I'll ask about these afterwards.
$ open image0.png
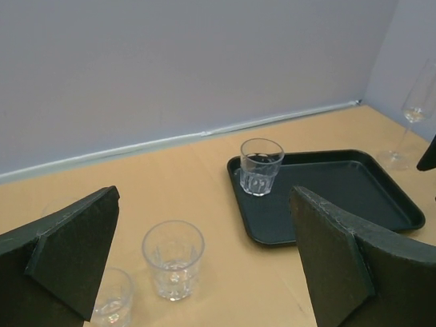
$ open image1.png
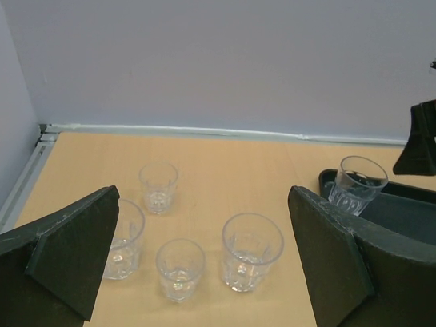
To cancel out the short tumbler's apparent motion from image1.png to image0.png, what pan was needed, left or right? left
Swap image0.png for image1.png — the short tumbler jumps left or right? right
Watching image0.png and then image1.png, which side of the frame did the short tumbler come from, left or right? left
